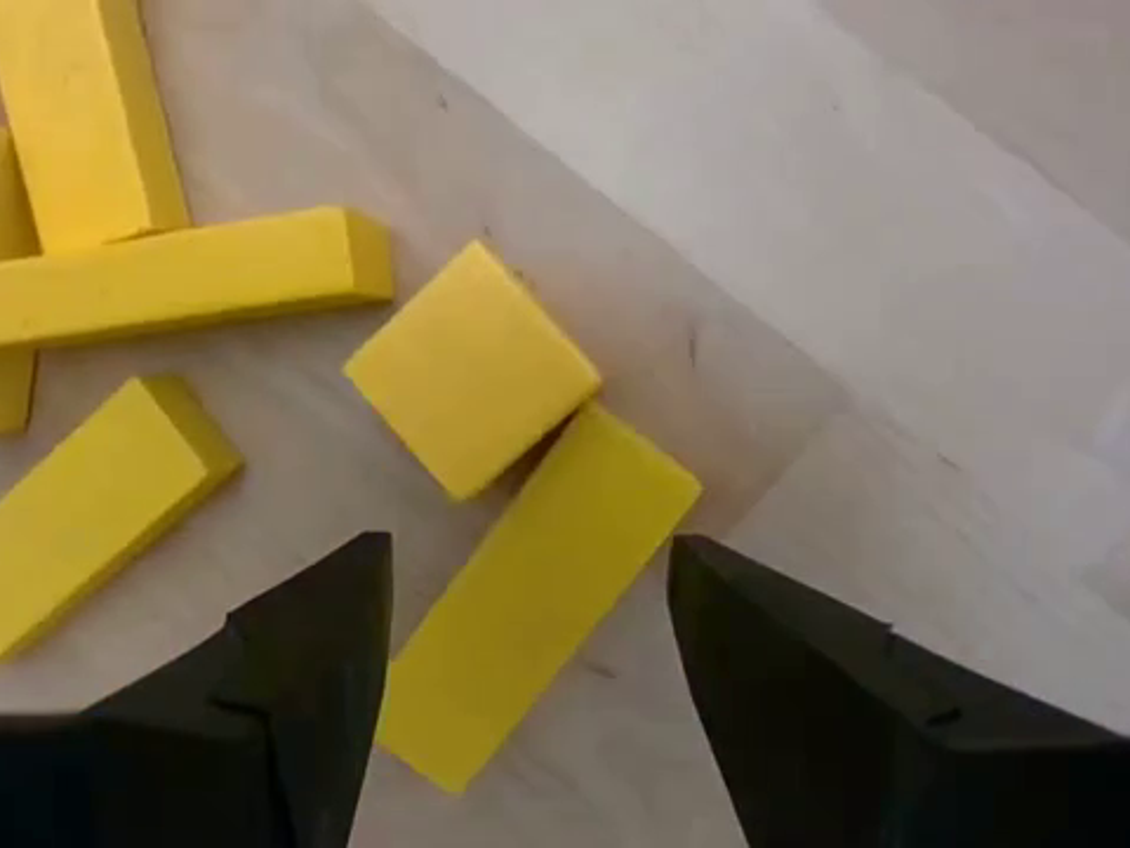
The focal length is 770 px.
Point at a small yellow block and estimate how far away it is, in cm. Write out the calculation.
Position in the image: (302, 260)
Edges: (167, 234), (180, 327)
Apparent size = √((180 - 167)² + (327 - 234)²) = 94 px
Physical size ≈ 1.6 cm
Distance = focal length · physical size / apparent size = 770 · 1.6 / 94 = 13.1 cm
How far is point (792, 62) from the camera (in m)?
0.135
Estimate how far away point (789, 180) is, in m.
0.137
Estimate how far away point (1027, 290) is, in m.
0.133
